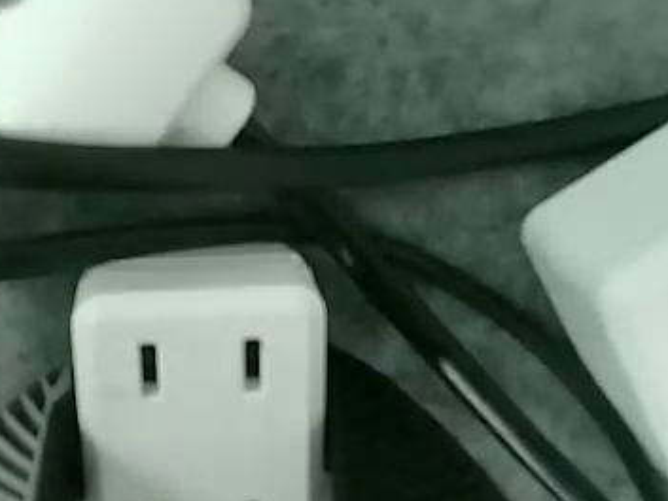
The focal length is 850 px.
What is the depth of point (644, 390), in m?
0.104
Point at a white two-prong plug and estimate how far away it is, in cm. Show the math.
Pixel: (199, 348)
Edges: (86, 458), (321, 444)
Size in pixels = √((321 - 86)² + (458 - 444)²) = 235 px
True size ≈ 2.8 cm
Depth = focal length · true size / size in pixels = 850 · 2.8 / 235 = 10.1 cm
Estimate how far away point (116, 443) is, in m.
0.102
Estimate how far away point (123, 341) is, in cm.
9.7
